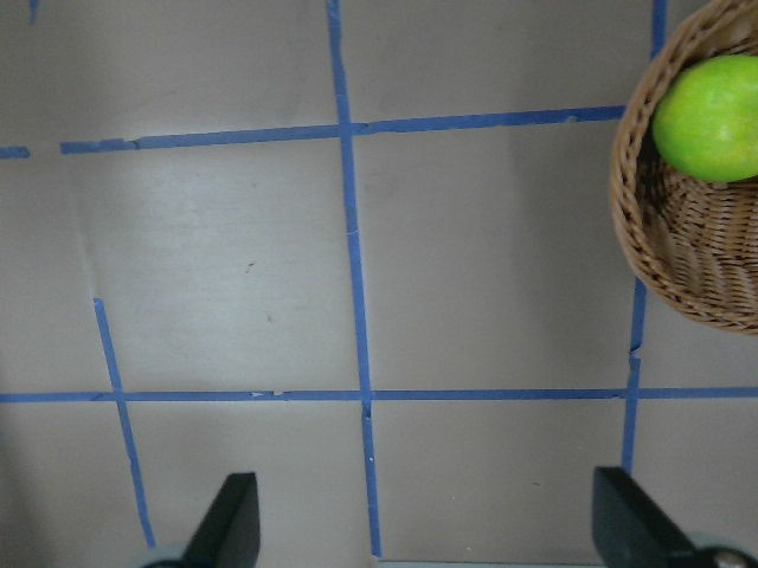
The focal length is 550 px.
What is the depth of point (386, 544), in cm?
56.1
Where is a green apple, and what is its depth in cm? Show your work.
Pixel: (715, 117)
Opposite edges: (704, 62), (704, 180)
Span in the image = 180 − 62 = 118 px
True span ≈ 7.4 cm
Distance = focal length × true span / span in the image = 550 × 7.4 / 118 = 34.5 cm
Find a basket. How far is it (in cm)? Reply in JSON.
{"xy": [698, 260], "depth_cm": 42.0}
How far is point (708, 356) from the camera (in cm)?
46.8
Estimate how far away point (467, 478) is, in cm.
52.8
